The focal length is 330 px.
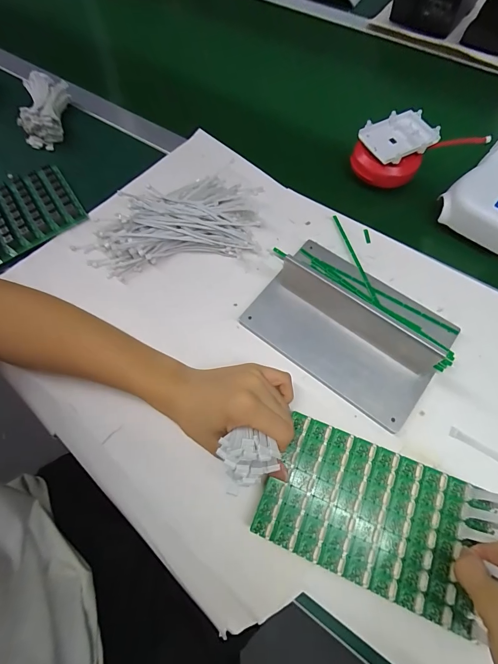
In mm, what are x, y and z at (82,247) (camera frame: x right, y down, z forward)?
(-213, -108, 416)

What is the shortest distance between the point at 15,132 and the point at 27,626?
0.671 m

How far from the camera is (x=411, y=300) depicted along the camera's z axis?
0.366 meters

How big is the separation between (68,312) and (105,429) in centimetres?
12.6

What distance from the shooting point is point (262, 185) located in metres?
0.439

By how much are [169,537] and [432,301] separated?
375 millimetres

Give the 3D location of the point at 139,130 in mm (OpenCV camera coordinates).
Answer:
(-163, -302, 487)

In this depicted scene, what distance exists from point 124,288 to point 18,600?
312 millimetres

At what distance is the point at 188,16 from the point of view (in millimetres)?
707

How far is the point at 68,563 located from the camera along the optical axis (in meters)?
0.352

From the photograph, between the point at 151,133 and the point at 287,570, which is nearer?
the point at 287,570

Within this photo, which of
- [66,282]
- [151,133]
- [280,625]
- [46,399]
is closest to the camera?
[46,399]

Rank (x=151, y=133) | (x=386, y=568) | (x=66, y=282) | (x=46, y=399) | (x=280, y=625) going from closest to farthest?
1. (x=386, y=568)
2. (x=46, y=399)
3. (x=66, y=282)
4. (x=151, y=133)
5. (x=280, y=625)

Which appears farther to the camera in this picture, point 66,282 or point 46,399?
point 66,282

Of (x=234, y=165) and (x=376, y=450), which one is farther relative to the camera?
(x=234, y=165)

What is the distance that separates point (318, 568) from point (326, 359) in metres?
0.189

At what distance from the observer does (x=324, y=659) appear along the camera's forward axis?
2.870ft

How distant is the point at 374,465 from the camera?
0.981ft

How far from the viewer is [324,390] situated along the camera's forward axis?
34.0cm

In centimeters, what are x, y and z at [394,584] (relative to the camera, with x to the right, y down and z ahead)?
(12.0, 20.8, 26.8)

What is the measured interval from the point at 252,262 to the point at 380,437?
24.2 cm

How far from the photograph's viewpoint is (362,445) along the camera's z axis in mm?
306

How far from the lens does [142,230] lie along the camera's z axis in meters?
0.395
